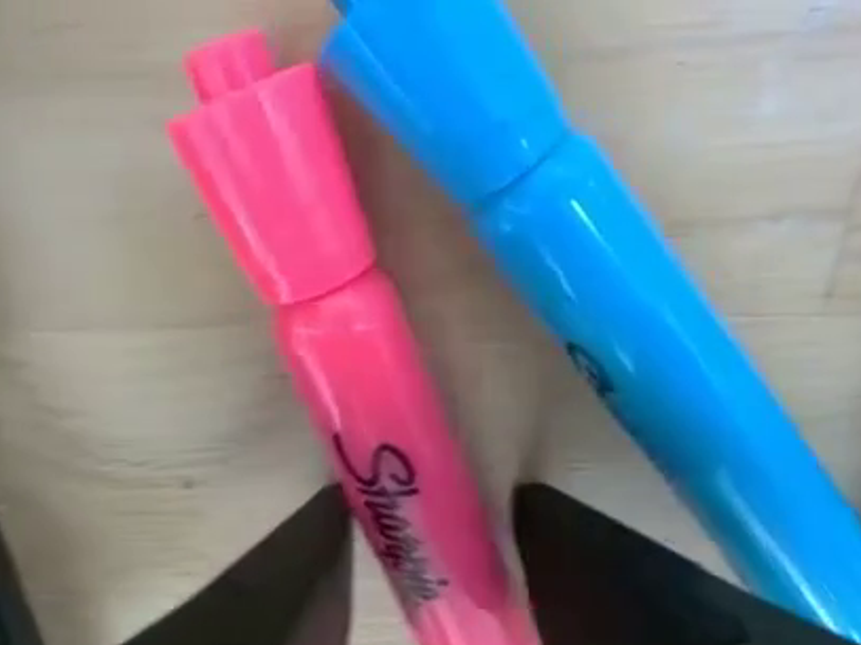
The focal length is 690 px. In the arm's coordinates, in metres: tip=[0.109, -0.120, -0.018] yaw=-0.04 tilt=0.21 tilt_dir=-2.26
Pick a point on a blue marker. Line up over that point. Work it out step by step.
Blue marker: at (635, 318)
Going straight down, the gripper lands at: (428, 506)
Offset right in the picture ≈ 0.021 m
Offset up in the picture ≈ 0.040 m
Picture right, in the arm's axes = (cos(yaw), sin(yaw)) = (cos(-0.04), sin(-0.04)) = (0.999, -0.040)
Picture up, in the arm's axes = (-sin(yaw), cos(yaw)) = (0.040, 0.999)
Move = offset right × picture right + offset up × picture up = 0.021 × (0.999, -0.040) + 0.040 × (0.040, 0.999) = (0.023, 0.039) m
Goal = tip + move = (0.109, -0.120) + (0.023, 0.039) = (0.132, -0.081) m
Distance to move = √(0.023² + 0.039²) = 0.045 m
Lined up to begin with (within 0.02 m)? 0.045 ≥ 0.02, so no
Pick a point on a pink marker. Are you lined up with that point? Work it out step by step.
Pink marker: at (360, 402)
Going straight down, the gripper lands at: (428, 506)
Offset right in the picture ≈ -0.008 m
Offset up in the picture ≈ 0.029 m
Picture right, in the arm's axes = (cos(yaw), sin(yaw)) = (cos(-0.04), sin(-0.04)) = (0.999, -0.040)
Picture up, in the arm's axes = (-sin(yaw), cos(yaw)) = (0.040, 0.999)
Move = offset right × picture right + offset up × picture up = -0.008 × (0.999, -0.040) + 0.029 × (0.040, 0.999) = (-0.007, 0.029) m
Goal = tip + move = (0.109, -0.120) + (-0.007, 0.029) = (0.102, -0.091) m
Distance to move = √((-0.007)² + 0.029²) = 0.030 m
Lined up (within 0.02 m)? 0.030 ≥ 0.02, so no
